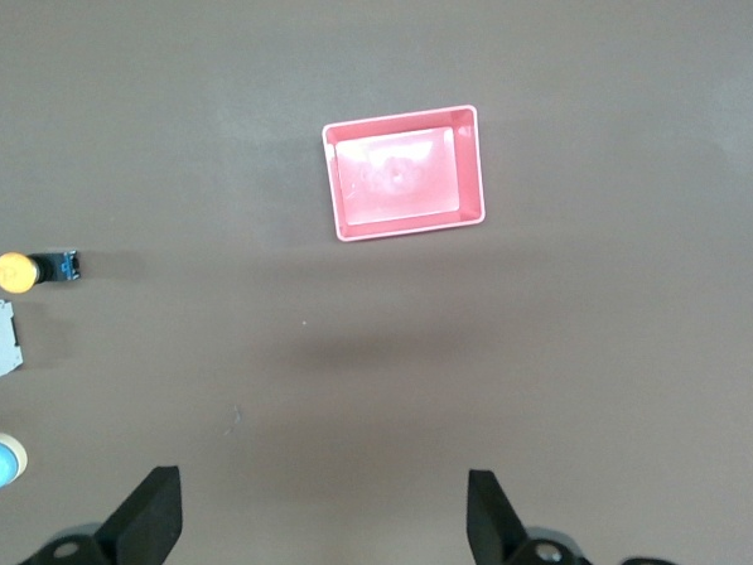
The gripper must shift which way to line up with the yellow button seen at [15, 269], left or right?
Answer: Left
What advance is still needed to bring the fingertips level with the yellow button seen at [15, 269]?
Answer: About 31.1 cm
need to line the fingers up with the pink bin seen at [409, 230], which way, left or right?
Answer: Right
how far up or down should you move the gripper, in its own frame, to line up on the pink bin seen at [409, 230]?
Answer: Up: 9.6 cm
How far does the arm still need to advance before the fingertips are even with the pink bin seen at [409, 230]?
Answer: About 34.5 cm
